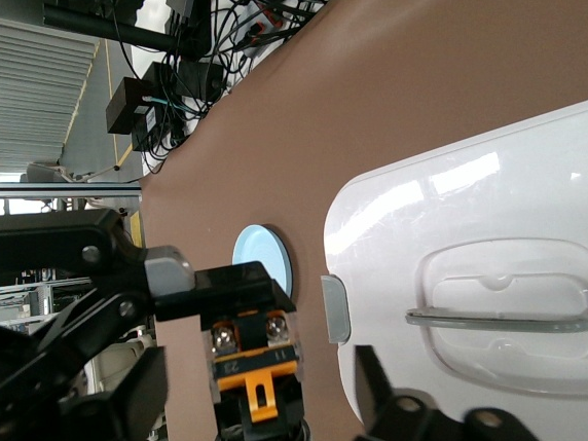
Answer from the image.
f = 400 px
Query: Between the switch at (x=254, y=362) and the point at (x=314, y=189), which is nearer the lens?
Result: I'd say the switch at (x=254, y=362).
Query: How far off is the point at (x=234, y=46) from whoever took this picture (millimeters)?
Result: I'd estimate 766 millimeters.
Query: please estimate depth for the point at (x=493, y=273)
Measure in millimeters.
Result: It's about 265 millimeters away.
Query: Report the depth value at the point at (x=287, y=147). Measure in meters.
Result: Around 0.680 meters.
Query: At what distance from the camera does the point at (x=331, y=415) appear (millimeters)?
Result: Its depth is about 611 millimeters.
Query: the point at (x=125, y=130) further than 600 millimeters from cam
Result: yep
